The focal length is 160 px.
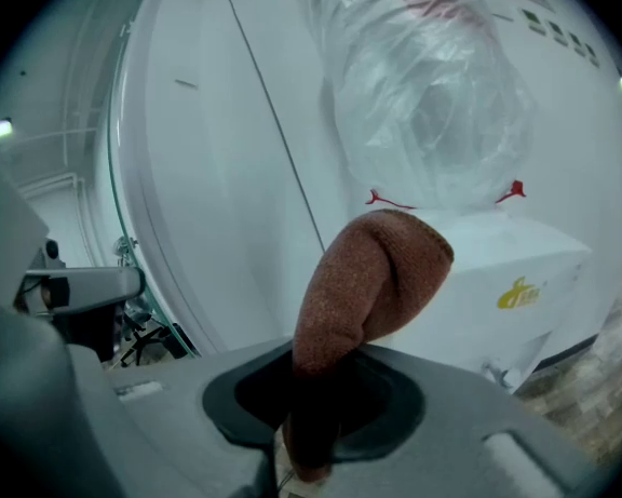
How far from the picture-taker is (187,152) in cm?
37.0

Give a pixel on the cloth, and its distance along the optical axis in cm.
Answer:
[373, 278], 7.2 cm

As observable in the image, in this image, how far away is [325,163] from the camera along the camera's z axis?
35.3cm

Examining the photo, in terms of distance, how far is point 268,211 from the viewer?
17.22 inches

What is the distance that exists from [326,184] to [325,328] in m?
0.358

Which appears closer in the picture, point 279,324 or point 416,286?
point 416,286

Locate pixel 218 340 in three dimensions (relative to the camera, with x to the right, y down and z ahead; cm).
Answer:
(-27.9, 27.1, 41.0)

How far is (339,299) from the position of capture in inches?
2.77

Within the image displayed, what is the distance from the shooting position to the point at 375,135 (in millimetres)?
146

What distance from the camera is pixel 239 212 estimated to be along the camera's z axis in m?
0.464

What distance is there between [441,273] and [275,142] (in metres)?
0.436

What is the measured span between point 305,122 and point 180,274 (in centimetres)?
47.9

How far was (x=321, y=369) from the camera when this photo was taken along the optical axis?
2.53 inches

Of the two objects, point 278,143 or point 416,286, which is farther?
point 278,143

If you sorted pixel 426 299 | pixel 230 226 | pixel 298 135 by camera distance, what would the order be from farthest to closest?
pixel 230 226
pixel 298 135
pixel 426 299

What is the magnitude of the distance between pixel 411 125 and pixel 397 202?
9.2 centimetres

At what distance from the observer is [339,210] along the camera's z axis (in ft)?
1.253

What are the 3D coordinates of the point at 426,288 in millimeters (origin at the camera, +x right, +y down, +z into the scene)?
(54, 18, 66)
